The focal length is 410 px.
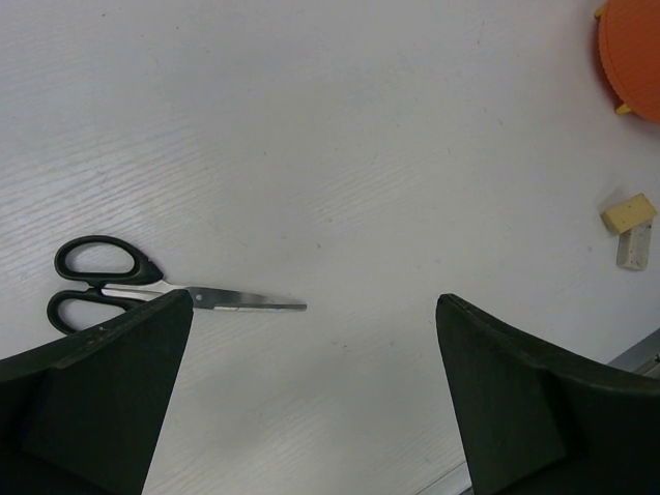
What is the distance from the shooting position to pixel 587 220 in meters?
0.341

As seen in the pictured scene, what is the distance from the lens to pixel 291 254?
281 mm

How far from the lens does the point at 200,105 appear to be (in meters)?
0.274

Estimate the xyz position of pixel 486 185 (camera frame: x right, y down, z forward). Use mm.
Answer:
(124, -49, 321)

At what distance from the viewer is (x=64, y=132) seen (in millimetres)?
253

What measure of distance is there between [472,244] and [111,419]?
0.908 ft

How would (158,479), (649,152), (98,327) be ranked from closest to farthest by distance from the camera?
(98,327), (158,479), (649,152)

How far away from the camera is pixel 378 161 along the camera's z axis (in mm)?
301

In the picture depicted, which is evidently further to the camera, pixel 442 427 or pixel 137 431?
pixel 442 427

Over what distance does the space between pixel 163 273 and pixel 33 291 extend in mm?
75

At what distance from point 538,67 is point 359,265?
231mm

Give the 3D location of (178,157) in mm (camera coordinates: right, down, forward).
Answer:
(-100, -59, 268)

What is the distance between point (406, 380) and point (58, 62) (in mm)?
316

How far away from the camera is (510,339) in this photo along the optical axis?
98mm

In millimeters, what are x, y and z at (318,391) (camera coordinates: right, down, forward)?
(-8, 100, 277)

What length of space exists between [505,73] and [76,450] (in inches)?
14.54

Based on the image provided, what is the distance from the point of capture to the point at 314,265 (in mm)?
284

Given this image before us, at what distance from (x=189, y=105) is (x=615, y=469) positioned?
0.284 metres

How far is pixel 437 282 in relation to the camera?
1.000 ft

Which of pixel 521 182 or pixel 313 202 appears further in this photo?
pixel 521 182

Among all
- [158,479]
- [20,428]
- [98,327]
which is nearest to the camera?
[20,428]

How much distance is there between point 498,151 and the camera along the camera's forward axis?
326 millimetres

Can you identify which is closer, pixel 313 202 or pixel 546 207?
pixel 313 202
